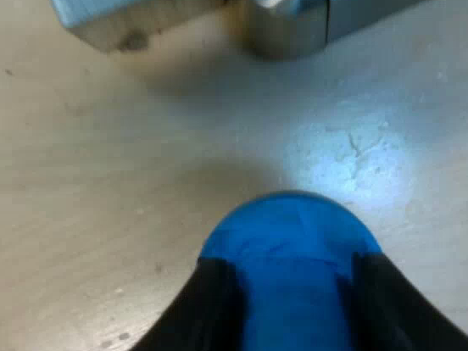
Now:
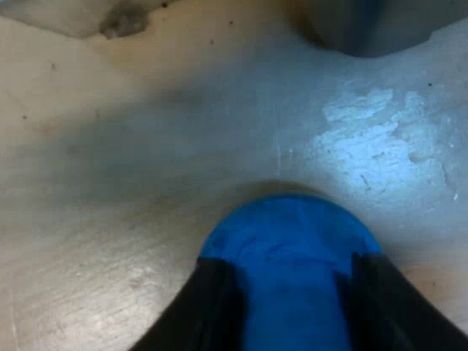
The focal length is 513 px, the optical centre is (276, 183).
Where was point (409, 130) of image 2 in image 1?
[323, 114]
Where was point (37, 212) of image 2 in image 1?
[73, 169]
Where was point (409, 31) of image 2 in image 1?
[309, 45]
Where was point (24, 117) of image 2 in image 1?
[65, 104]
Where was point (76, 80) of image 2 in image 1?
[101, 81]
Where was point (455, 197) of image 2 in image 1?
[356, 158]
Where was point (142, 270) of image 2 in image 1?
[144, 210]
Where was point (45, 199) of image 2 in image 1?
[78, 160]
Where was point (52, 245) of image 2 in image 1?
[82, 192]
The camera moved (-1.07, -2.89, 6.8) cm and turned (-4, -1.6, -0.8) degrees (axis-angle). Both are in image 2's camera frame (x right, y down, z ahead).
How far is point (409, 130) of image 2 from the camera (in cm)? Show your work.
In image 1: (323, 114)
Lens distortion: small
Corrected for the turn = (323, 114) rotated by (4, 1.6, 0.8) degrees = (339, 78)
Shift in x = 339 - 409 = -70 px
Pixels from centre = 339 - 276 = 63 px
Depth = (focal length * move right - pixels from centre * move ahead) / shift = (513 * (-1.07) - 63 * 6.8) / (-70) = (-548.91 - 428.4) / (-70) = -977.31 / (-70) = 14.0 cm
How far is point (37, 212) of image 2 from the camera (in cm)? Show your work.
In image 1: (73, 169)
Lens distortion: small
Corrected for the turn = (73, 169) rotated by (4, 1.6, 0.8) degrees = (89, 131)
Shift in y = 131 - 212 = -81 px
Pixels from centre = 131 - 183 = -52 px
Depth = (focal length * move down - pixels from centre * move ahead) / shift = (513 * (-2.89) - (-52) * 6.8) / (-81) = (-1482.57 - (-353.6)) / (-81) = -1128.97 / (-81) = 13.9 cm
